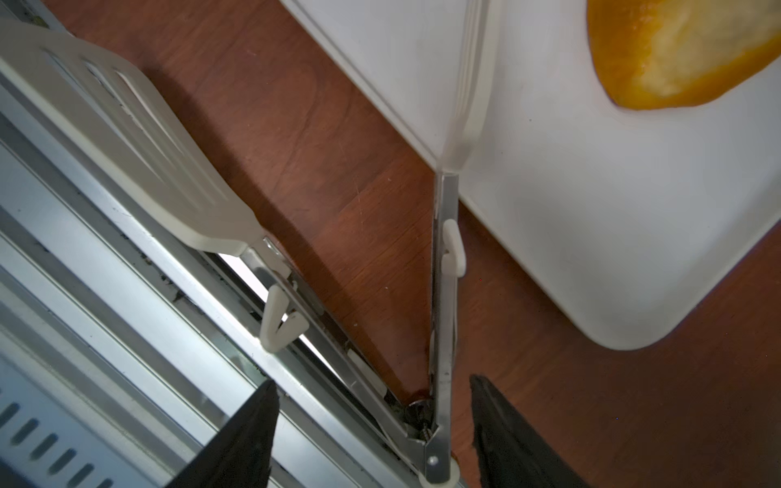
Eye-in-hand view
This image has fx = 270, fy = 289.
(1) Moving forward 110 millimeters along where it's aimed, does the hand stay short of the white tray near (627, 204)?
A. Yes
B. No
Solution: B
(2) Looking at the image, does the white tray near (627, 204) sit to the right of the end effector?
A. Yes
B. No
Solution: A
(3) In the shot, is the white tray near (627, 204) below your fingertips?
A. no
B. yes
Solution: A
